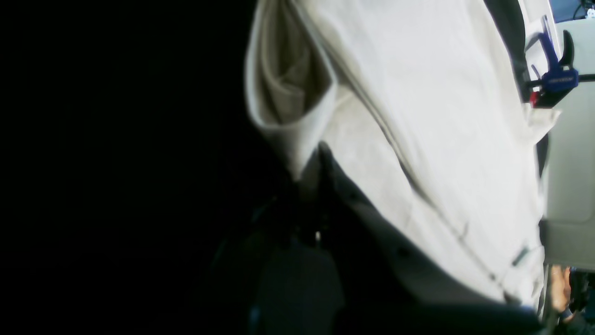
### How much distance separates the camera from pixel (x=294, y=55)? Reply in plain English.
I'd estimate 0.122 m.

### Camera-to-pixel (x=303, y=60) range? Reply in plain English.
0.123 m from the camera.

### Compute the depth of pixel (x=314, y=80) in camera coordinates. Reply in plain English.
I'd say 0.125 m.

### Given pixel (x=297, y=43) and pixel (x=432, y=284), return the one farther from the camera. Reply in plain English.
My answer is pixel (x=297, y=43).

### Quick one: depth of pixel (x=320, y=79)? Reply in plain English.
I'd say 0.125 m.

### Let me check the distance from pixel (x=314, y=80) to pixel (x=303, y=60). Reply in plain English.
Just about 0.011 m.

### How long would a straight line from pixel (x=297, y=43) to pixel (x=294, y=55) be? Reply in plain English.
It's about 0.006 m.

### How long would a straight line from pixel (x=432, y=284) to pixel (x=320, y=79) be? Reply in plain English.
Looks like 0.100 m.

